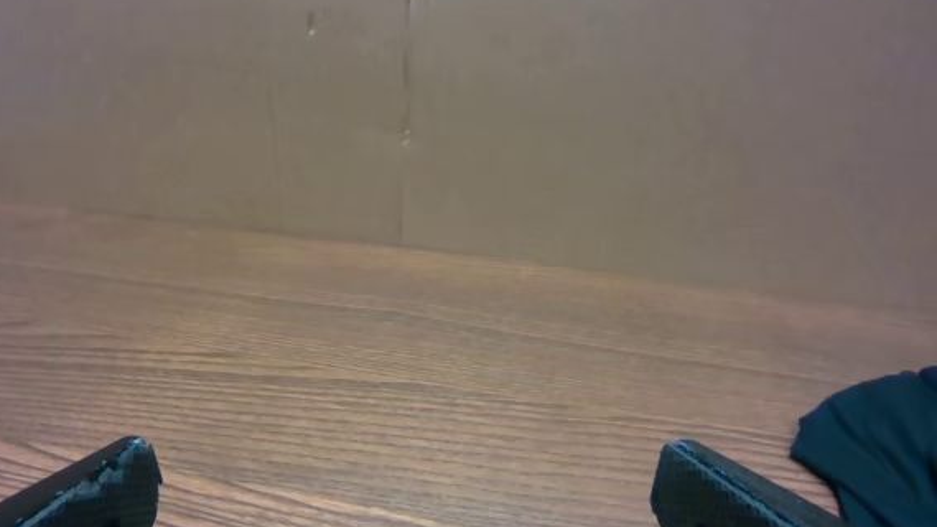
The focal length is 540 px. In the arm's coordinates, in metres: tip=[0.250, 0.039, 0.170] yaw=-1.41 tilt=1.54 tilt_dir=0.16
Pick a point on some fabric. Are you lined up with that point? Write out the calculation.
Fabric: pixel (865, 443)
Where the gripper would land, going straight down: below the image
Error right in the image ≈ 0.326 m
Error up in the image ≈ 0.204 m
Image right, in the arm's axes = (cos(yaw), sin(yaw)) = (cos(-1.41), sin(-1.41)) = (0.160, -0.987)
Image up, in the arm's axes = (-sin(yaw), cos(yaw)) = (0.987, 0.160)
Move = error right × image right + error up × image up = 0.326 × (0.160, -0.987) + 0.204 × (0.987, 0.160) = (0.254, -0.289) m
New position = tip + move = (0.250, 0.039) + (0.254, -0.289) = (0.504, -0.250) m
Length of the move = √(0.254² + (-0.289)²) = 0.385 m
Lined up (within 0.02 m)? 0.385 ≥ 0.02, so no
